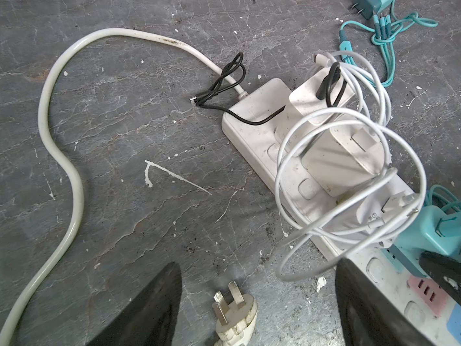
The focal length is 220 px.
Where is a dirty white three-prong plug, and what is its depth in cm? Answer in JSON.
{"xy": [237, 315], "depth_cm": 16.4}
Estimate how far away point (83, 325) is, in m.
0.161
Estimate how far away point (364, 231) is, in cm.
14.0
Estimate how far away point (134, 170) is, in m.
0.204
